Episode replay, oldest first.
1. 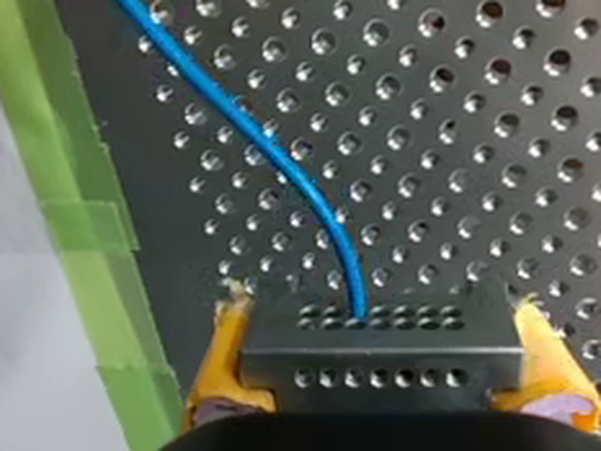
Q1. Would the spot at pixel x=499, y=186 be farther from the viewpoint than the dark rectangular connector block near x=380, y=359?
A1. Yes

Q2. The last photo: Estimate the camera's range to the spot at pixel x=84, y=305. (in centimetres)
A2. I'd say 38.1 cm.

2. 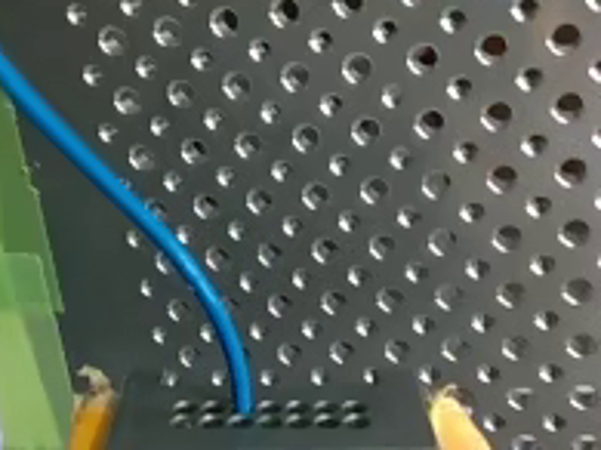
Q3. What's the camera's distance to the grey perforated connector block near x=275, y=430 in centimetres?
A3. 11.3 cm or so.

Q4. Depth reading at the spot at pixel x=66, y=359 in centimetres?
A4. Roughly 36.4 cm.

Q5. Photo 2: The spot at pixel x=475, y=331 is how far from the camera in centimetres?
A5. 31.6 cm.

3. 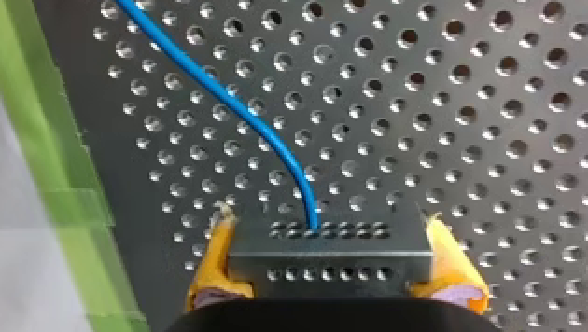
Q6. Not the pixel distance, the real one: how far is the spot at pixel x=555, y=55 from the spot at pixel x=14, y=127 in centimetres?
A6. The distance is about 28.6 cm.

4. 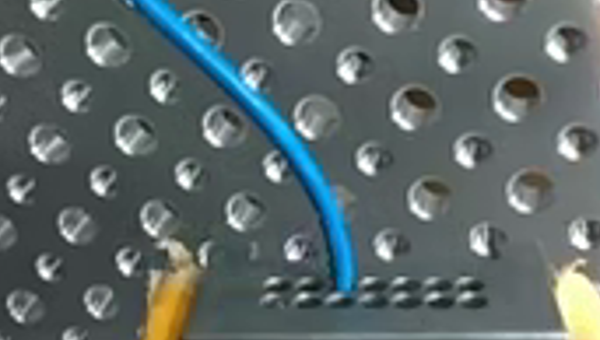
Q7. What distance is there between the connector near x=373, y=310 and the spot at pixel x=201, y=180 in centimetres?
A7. Straight line: 11.6 cm.

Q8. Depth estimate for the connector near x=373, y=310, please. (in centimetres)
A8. 11.5 cm, roughly.

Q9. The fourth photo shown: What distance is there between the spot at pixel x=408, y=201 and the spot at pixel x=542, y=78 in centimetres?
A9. Roughly 3.8 cm in a straight line.

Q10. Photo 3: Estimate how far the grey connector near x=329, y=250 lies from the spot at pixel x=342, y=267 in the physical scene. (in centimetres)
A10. approx 0.4 cm

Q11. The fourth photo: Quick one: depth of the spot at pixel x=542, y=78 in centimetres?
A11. It's 19.5 cm away.

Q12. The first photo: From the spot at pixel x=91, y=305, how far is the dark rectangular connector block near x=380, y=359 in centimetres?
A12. My estimate is 29.2 cm.

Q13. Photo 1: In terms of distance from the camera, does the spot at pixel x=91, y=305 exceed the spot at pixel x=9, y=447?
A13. No

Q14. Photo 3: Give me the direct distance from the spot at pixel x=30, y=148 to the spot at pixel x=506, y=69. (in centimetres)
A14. They're about 26.1 cm apart.

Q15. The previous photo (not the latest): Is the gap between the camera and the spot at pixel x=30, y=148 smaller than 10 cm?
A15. No

